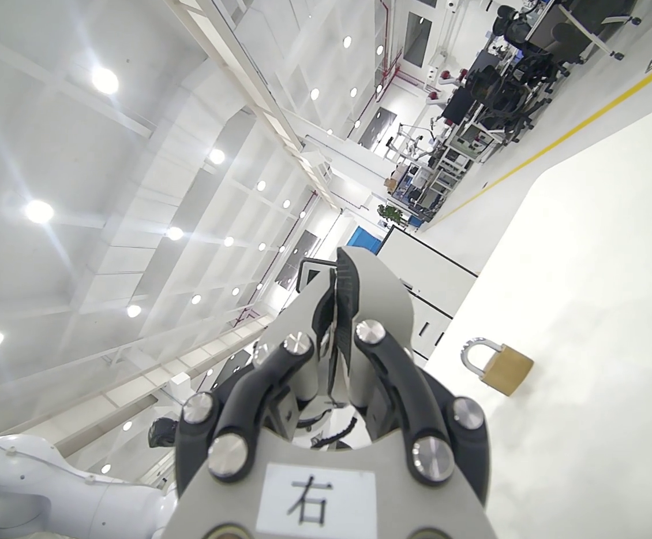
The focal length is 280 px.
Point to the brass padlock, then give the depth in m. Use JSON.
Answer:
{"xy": [499, 365], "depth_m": 0.293}

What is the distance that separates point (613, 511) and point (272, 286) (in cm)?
793.0

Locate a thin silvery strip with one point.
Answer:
(333,331)

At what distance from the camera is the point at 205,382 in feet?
22.016

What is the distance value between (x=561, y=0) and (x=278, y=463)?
3759 millimetres

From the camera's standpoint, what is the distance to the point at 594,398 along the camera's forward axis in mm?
204

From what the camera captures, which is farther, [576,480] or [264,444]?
[576,480]

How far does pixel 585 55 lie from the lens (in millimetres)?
2957

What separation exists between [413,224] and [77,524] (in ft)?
22.687

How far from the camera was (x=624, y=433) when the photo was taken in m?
0.168

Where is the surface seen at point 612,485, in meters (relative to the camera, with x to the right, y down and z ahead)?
(0.179, 0.135, 0.155)

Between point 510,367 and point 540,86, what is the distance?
5.244m

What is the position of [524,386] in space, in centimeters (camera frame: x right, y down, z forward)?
(21.3, 12.3, 28.9)

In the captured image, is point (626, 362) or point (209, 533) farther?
point (626, 362)

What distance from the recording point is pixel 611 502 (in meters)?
0.149

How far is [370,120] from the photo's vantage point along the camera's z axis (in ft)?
23.062

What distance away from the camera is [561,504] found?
179 millimetres

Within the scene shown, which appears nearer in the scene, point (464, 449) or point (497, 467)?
point (464, 449)

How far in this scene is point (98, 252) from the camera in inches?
141.35
